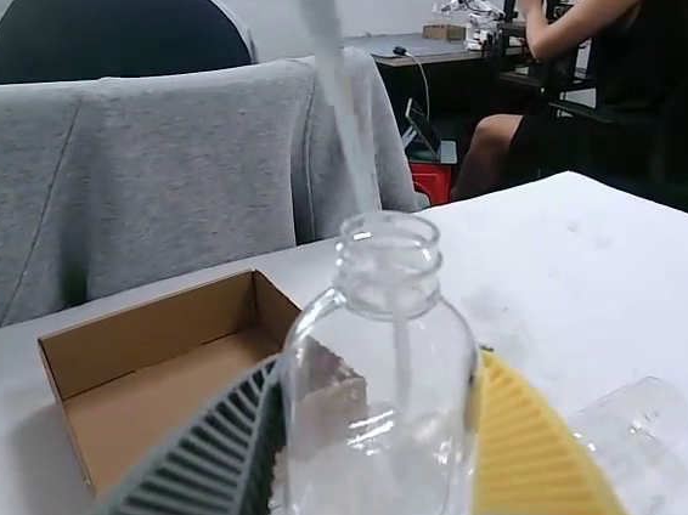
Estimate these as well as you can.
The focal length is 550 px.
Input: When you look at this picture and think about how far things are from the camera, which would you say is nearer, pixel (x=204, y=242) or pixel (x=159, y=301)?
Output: pixel (x=159, y=301)
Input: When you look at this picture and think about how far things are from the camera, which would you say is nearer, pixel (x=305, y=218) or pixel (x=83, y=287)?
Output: pixel (x=83, y=287)
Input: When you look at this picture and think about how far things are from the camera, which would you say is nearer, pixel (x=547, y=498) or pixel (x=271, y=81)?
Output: pixel (x=547, y=498)
